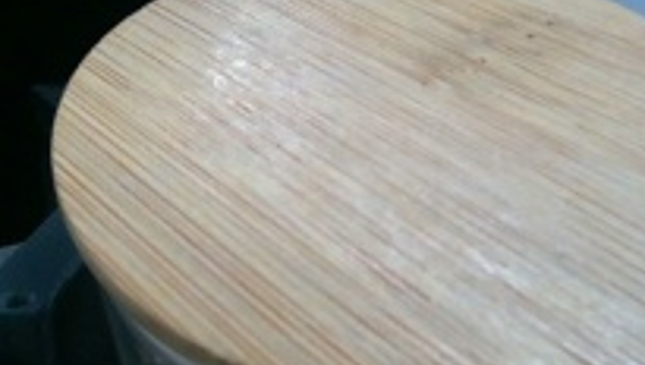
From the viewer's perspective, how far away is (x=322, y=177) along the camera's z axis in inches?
2.04

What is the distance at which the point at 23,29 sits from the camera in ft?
3.796

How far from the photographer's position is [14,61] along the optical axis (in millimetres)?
1170

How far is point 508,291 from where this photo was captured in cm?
4.5

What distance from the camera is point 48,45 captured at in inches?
47.10

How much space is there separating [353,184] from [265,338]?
1.5 centimetres

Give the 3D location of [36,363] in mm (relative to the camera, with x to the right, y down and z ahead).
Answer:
(-27, 17, 64)

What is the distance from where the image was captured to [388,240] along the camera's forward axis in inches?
1.86

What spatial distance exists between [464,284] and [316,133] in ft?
0.060

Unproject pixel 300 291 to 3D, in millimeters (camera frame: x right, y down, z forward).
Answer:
(-1, 7, 44)

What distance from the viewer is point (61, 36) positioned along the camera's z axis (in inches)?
47.34

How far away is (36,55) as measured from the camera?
3.898 feet

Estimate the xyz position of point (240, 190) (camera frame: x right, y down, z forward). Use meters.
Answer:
(-0.006, 0.001, 0.051)

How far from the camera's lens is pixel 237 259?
0.046 metres
